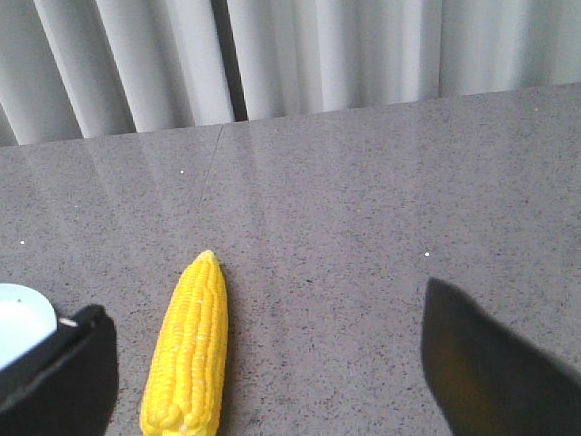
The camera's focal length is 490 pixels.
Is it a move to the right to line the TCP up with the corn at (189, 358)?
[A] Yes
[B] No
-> [B] No
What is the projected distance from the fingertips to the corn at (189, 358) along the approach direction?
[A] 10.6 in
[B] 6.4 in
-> [B] 6.4 in
